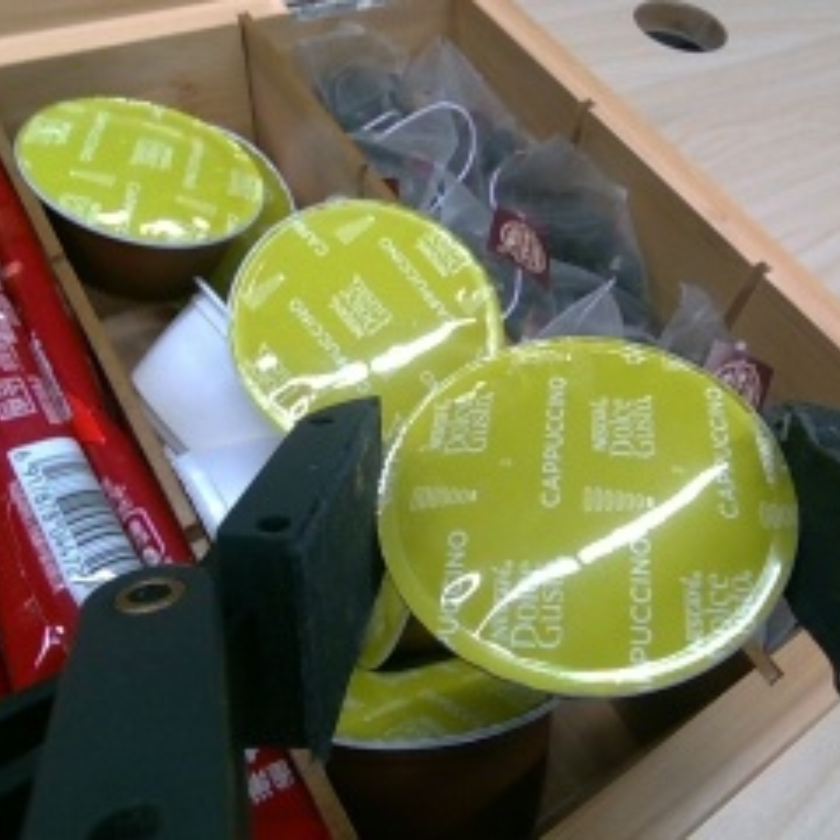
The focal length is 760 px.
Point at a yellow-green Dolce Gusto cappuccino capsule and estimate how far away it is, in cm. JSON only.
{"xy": [589, 502], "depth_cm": 8.2}
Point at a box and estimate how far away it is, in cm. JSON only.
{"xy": [197, 57], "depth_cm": 21.1}
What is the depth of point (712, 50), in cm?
38.5
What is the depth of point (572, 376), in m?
0.094
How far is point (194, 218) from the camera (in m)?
0.178
